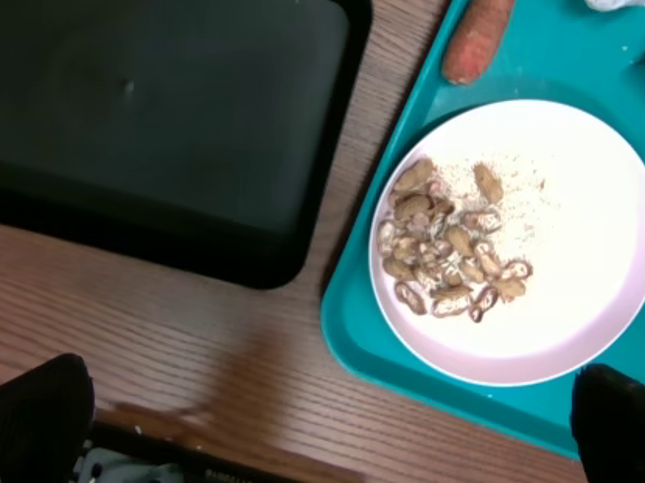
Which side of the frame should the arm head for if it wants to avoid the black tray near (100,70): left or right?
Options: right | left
right
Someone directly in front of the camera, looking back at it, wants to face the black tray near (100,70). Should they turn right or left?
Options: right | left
right
